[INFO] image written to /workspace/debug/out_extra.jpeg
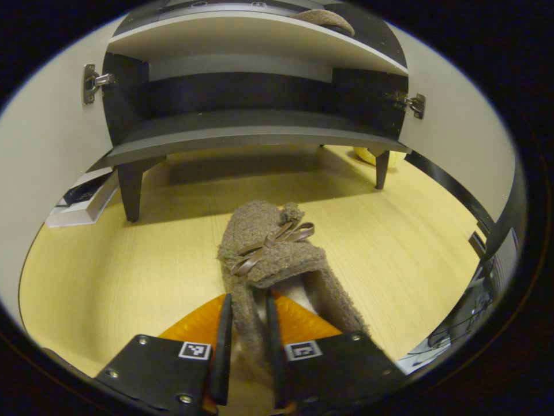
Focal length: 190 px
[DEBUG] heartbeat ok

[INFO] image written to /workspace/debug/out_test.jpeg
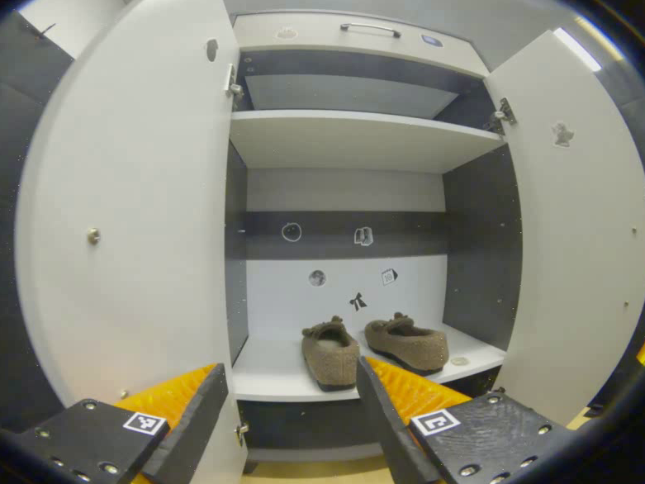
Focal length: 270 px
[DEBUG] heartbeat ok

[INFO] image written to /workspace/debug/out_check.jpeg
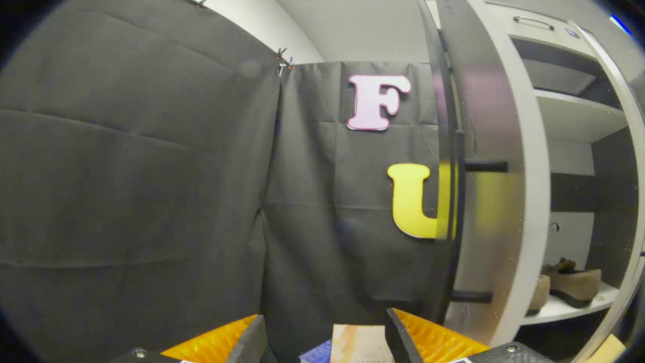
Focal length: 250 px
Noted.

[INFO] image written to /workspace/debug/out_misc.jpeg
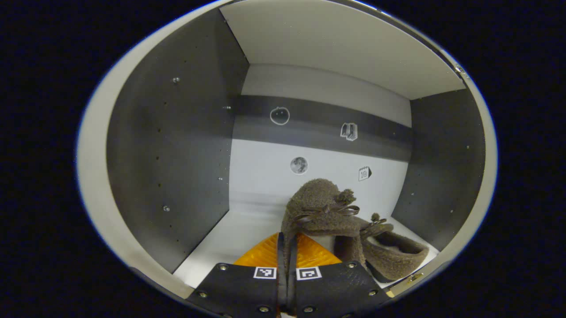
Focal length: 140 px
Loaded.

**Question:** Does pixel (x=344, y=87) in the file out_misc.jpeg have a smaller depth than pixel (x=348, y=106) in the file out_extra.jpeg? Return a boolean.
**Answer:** True

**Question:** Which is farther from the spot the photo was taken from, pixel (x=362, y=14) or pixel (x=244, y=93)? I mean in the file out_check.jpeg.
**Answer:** Pixel (x=362, y=14)

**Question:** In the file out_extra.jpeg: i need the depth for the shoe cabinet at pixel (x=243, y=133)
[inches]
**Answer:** Around 7.0 inches

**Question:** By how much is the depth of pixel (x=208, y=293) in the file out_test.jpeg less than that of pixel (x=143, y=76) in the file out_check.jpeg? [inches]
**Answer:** 12.1 inches

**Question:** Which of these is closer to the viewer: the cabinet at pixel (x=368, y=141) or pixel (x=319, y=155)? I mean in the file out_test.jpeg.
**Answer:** The cabinet at pixel (x=368, y=141)

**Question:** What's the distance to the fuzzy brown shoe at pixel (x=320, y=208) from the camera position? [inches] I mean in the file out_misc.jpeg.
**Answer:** Around 5.4 inches

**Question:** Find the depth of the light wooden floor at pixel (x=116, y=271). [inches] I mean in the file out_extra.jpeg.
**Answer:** Around 5.4 inches

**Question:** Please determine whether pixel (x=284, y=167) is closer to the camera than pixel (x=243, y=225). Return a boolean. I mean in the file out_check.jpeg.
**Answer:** False

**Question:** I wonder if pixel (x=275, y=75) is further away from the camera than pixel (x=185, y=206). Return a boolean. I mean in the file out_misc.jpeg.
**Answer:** True

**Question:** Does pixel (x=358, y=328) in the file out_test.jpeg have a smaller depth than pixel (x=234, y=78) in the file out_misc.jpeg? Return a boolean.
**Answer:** False

